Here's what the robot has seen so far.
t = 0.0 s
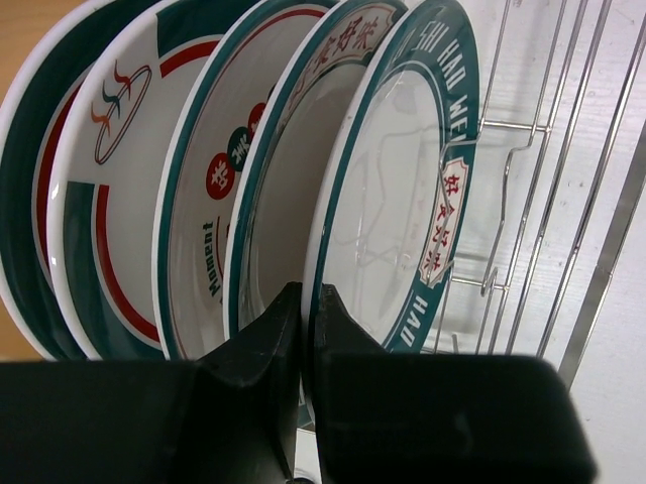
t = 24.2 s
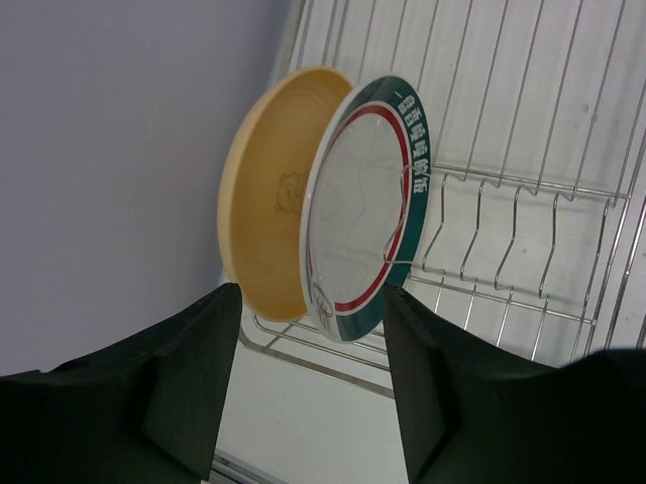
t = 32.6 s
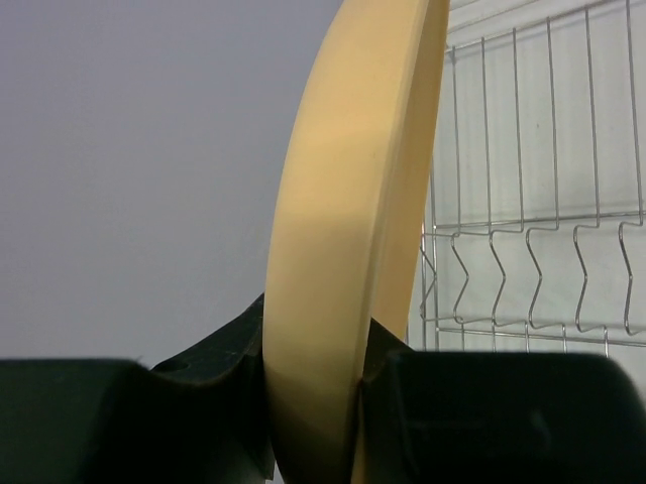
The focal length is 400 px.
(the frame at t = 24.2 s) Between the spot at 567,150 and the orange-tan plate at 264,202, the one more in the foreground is the orange-tan plate at 264,202.
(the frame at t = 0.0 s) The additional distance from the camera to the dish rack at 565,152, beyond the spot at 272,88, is 3.7 inches.
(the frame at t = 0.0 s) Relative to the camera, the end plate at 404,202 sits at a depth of 9.2 inches.
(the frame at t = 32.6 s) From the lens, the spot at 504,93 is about 16.2 inches away.
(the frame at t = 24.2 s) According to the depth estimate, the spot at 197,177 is 16.2 inches from the camera.
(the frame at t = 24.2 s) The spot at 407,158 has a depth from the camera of 13.3 inches.
